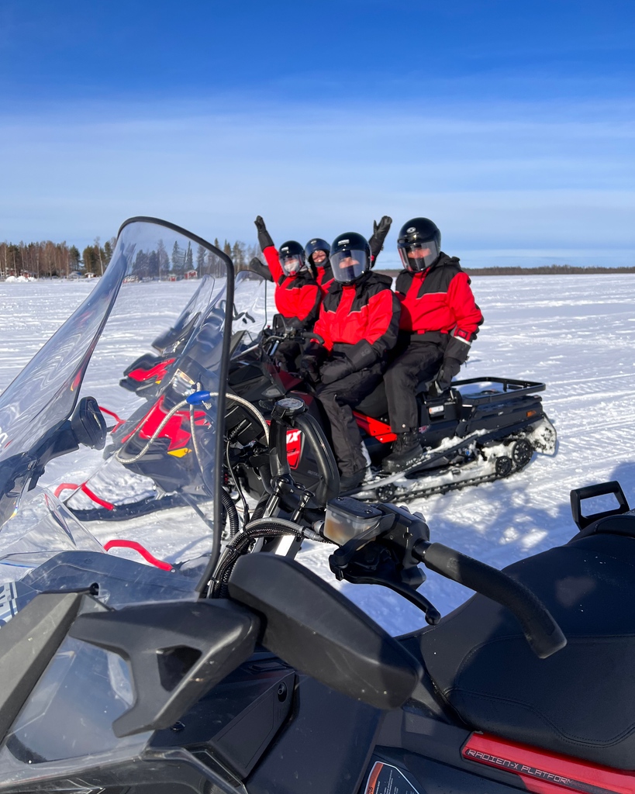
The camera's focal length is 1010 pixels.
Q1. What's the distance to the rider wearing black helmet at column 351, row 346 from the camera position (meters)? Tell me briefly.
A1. Its depth is about 4.79 m.

